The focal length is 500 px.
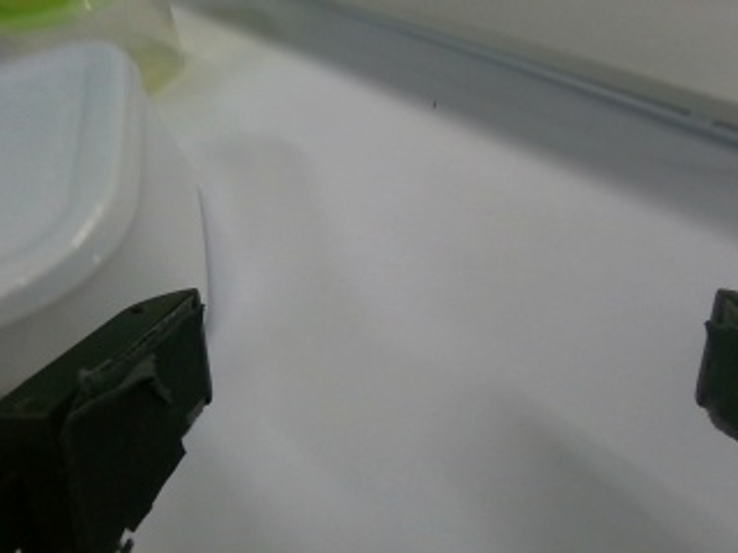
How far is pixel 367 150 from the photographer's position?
0.728ft

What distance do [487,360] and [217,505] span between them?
0.089 m

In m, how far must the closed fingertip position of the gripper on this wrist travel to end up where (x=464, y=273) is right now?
0.064

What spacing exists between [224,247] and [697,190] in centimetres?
18.0

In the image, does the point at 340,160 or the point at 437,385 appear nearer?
the point at 437,385

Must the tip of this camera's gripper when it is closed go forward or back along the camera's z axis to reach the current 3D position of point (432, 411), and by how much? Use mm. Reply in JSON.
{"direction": "forward", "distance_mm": 35}

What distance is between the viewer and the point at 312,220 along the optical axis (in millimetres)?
204

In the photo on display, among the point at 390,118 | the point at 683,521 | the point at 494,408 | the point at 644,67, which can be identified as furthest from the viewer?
the point at 390,118

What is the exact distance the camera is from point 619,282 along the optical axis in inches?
6.14

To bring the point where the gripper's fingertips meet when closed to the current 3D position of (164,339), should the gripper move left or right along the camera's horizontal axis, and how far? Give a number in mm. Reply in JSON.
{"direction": "left", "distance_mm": 48}

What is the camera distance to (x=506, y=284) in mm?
166

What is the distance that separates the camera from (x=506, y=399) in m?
0.143

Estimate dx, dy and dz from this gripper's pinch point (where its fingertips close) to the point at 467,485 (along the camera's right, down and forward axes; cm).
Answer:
(0.9, 4.8, 2.1)

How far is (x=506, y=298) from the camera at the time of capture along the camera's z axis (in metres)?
0.163

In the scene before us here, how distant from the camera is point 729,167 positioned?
171mm

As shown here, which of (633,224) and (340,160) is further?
(340,160)

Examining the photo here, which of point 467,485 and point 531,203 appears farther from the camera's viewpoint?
point 531,203

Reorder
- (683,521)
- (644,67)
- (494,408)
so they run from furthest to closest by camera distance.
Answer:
1. (644,67)
2. (494,408)
3. (683,521)

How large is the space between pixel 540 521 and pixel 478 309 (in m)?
0.065

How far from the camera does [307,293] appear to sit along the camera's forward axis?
183mm

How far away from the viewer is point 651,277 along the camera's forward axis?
154mm

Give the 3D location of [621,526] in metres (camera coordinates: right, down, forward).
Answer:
(0.062, 0.062, 0.118)

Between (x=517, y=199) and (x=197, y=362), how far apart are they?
0.138m

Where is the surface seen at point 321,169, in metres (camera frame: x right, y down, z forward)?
(-0.020, -0.047, 0.221)

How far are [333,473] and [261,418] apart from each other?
30 mm

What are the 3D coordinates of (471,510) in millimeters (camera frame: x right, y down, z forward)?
(27, 61, 128)

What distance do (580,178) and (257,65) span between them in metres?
0.194
